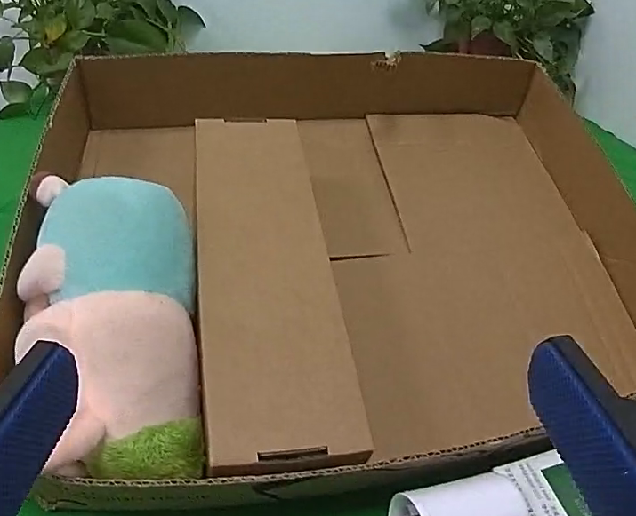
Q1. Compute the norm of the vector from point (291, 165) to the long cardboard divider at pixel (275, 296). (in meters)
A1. 0.113m

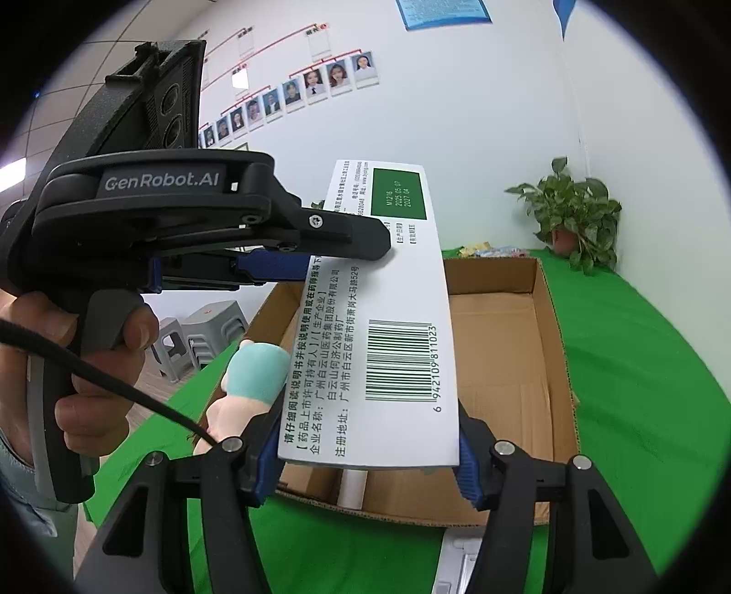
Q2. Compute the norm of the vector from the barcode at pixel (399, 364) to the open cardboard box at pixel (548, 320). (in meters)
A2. 0.302m

